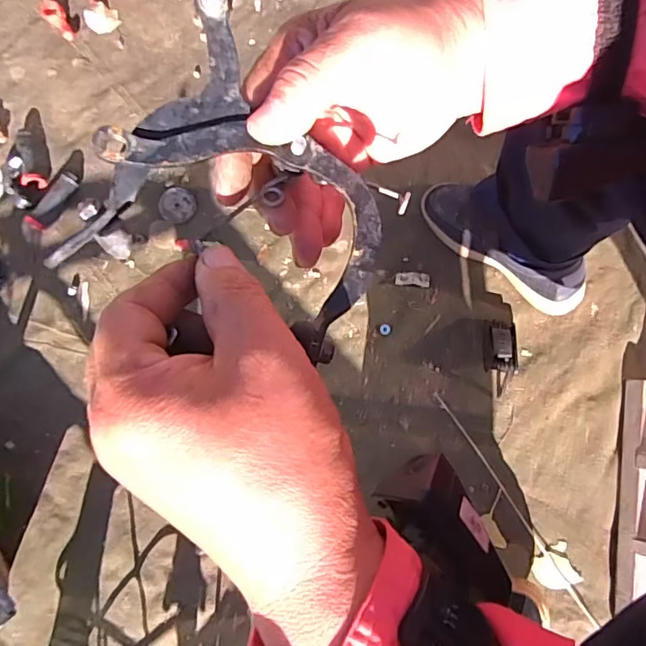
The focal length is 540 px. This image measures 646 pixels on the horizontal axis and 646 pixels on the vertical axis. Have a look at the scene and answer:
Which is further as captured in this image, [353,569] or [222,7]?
[222,7]

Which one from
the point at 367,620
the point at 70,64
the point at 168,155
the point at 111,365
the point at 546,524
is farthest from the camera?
the point at 70,64

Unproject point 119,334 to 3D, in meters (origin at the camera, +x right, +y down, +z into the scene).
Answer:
(-0.069, 0.004, 0.193)

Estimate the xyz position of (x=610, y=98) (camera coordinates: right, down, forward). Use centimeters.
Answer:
(14.6, -11.4, 26.0)

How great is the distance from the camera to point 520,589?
2.117ft

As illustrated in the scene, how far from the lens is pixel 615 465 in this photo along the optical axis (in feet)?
2.285

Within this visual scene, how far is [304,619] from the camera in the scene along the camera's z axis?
16.6 cm

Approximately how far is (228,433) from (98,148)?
0.121 m

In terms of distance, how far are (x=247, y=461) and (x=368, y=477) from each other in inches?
23.70

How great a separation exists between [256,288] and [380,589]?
0.374 feet

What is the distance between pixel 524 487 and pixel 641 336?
27.4 cm

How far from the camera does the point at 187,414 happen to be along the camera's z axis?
6.76 inches

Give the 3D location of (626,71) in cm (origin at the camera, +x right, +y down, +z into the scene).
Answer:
(15.0, -12.4, 25.2)

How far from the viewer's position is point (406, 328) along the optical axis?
796 millimetres

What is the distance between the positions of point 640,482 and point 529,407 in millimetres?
169

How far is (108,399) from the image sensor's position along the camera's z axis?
0.180 m

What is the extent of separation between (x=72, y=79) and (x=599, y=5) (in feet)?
3.169

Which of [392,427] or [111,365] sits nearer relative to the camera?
[111,365]

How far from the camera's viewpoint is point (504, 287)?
77.8 centimetres

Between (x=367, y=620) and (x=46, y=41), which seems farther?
(x=46, y=41)

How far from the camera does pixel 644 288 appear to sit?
29.42 inches

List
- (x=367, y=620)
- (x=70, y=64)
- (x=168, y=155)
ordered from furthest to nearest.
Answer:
1. (x=70, y=64)
2. (x=168, y=155)
3. (x=367, y=620)

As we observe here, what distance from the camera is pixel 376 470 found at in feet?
2.451
